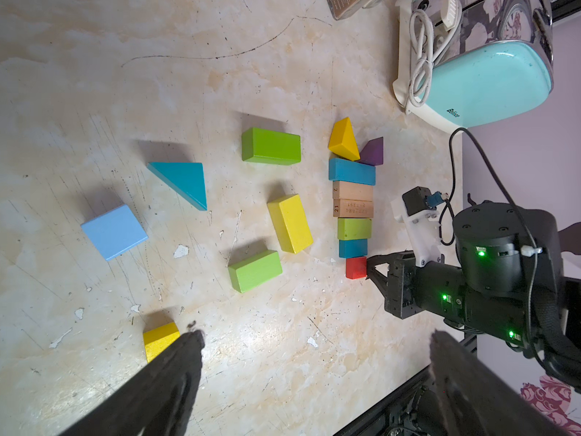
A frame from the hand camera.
Query: Someone who gets it right says the light-blue block at [114, 230] is on which side of the gripper in the camera view, right or left?
Result: Left.
Query: Which way would you flick the light-blue block at [114, 230], right or left from the camera's view, to widen its gap to the yellow cube at [288, 215]?
Result: Left.
